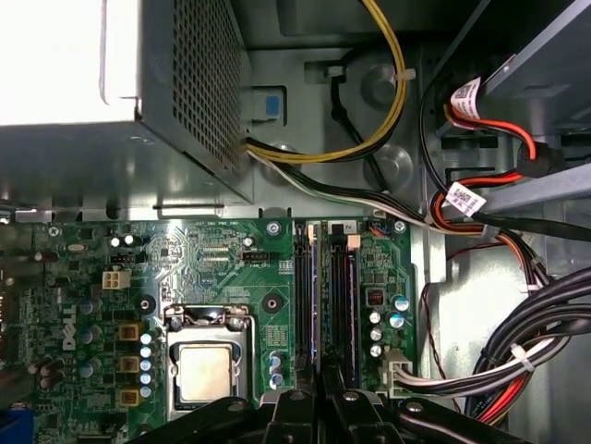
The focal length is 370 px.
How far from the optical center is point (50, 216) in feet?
0.744

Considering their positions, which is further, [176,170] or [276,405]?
[176,170]

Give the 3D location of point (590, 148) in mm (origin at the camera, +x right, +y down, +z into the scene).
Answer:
(175, -46, 214)

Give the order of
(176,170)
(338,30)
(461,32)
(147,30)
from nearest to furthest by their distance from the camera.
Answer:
1. (147,30)
2. (176,170)
3. (461,32)
4. (338,30)

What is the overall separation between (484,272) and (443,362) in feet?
0.195

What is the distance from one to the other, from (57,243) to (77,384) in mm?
84

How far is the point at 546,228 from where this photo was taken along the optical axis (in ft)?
0.475

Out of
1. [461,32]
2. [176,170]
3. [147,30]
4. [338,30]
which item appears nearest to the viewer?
[147,30]

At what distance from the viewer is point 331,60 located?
0.750ft

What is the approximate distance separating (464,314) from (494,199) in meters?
0.108

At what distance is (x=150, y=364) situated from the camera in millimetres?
208

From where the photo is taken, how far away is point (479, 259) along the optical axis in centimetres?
22.2

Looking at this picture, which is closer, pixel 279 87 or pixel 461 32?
pixel 461 32

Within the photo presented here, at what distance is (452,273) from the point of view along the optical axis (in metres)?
0.221

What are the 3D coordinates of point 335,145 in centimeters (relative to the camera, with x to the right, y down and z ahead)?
(2.5, -5.0, 22.5)

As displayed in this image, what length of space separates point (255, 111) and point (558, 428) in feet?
0.875

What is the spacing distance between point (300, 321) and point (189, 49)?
147mm

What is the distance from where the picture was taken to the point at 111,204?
211 millimetres

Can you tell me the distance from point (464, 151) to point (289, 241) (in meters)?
0.117

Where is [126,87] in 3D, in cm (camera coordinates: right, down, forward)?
(-3.4, -2.9, 7.5)

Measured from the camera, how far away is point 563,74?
0.137 meters

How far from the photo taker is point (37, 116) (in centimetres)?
7.5

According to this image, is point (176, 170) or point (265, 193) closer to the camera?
point (176, 170)
